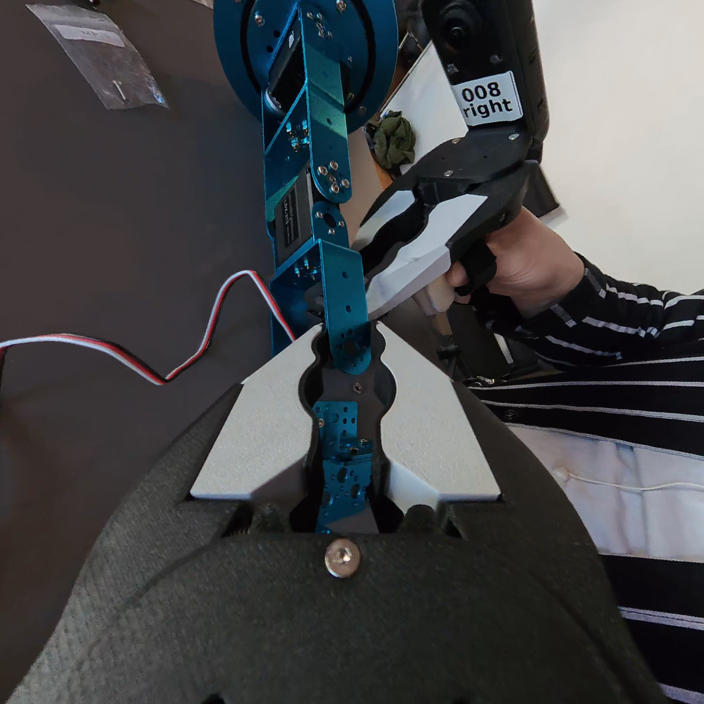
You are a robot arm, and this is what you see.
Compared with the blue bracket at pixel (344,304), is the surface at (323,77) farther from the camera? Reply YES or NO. YES
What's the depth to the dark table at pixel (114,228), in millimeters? 145 millimeters
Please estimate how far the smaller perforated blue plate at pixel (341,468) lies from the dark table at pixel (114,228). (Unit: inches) 6.4 inches
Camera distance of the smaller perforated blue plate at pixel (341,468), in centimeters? 14.5 centimeters
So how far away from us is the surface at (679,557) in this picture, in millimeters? 190 millimeters
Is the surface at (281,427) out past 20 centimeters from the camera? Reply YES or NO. NO
